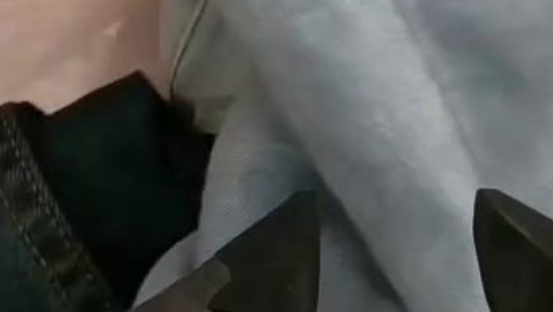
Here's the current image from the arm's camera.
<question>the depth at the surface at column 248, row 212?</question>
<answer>About 11.7 centimeters</answer>
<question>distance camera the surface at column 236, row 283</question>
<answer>About 6.9 centimeters</answer>
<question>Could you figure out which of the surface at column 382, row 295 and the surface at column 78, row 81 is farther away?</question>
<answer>The surface at column 78, row 81</answer>
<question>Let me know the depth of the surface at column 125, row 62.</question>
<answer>About 24.5 centimeters</answer>
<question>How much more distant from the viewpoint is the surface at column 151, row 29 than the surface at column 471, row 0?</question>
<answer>About 12.7 centimeters</answer>
